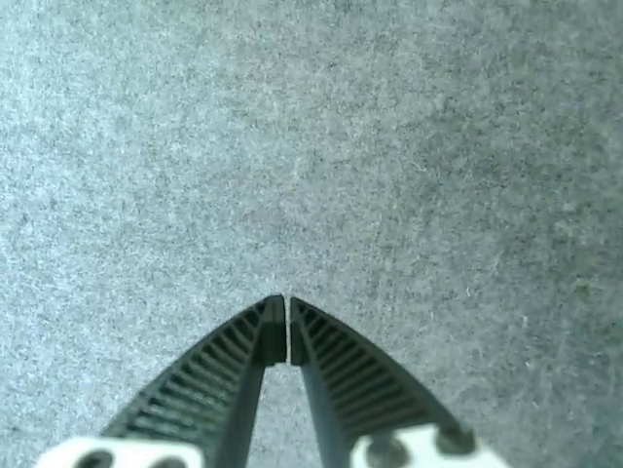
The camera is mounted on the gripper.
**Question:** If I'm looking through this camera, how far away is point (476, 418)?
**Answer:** 263 millimetres

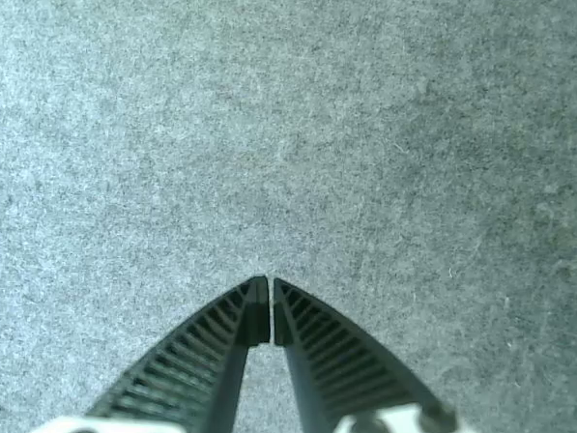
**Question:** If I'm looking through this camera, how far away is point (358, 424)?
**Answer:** 75 millimetres

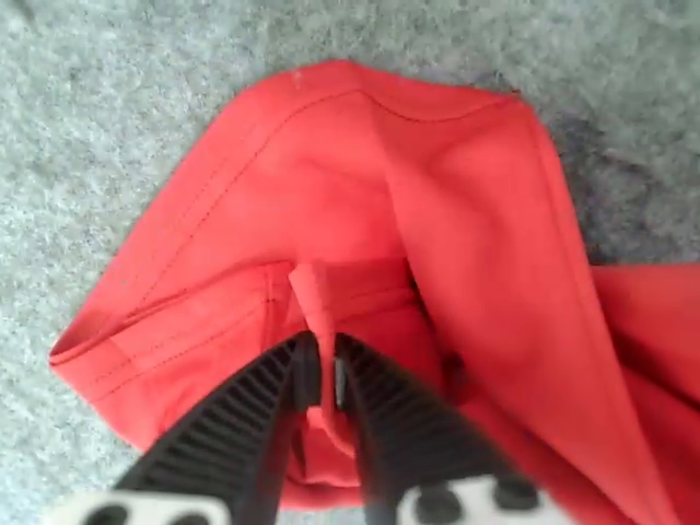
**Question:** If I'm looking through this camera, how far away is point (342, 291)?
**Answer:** 149 millimetres

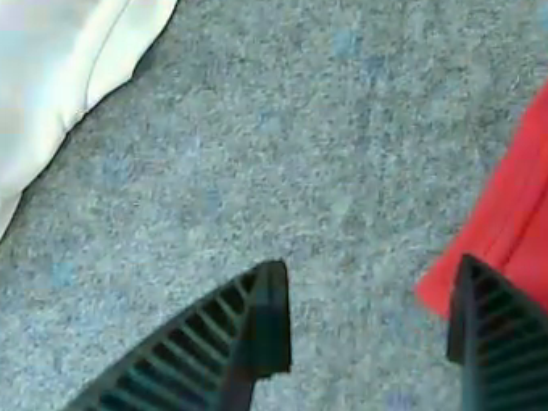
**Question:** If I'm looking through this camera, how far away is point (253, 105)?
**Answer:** 270 millimetres

